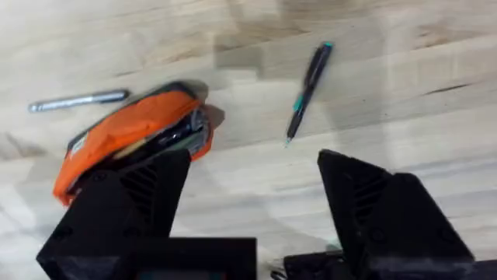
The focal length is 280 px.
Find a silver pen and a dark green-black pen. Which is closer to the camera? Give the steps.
Silver pen: at (78, 100), depth: about 38.2 cm
Dark green-black pen: at (308, 80), depth: about 34.5 cm
Depths: 34.5 < 38.2
Closer to the camera: dark green-black pen
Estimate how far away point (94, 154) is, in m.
0.308
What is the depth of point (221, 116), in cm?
38.5
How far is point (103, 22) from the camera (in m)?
0.331
